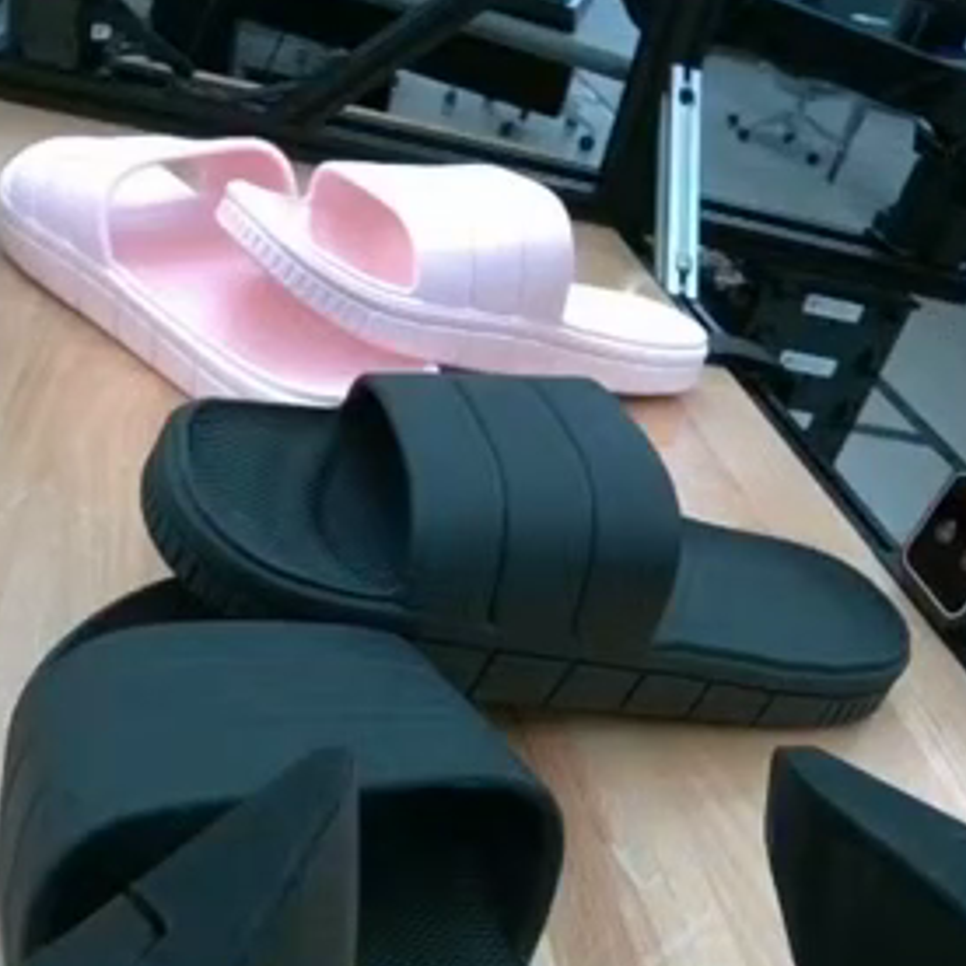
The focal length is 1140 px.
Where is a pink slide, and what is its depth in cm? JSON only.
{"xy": [113, 232], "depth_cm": 43.3}
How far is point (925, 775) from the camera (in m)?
0.33
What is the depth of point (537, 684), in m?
0.29
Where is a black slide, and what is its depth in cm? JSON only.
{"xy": [446, 512], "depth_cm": 25.8}
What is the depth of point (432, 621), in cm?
26.5
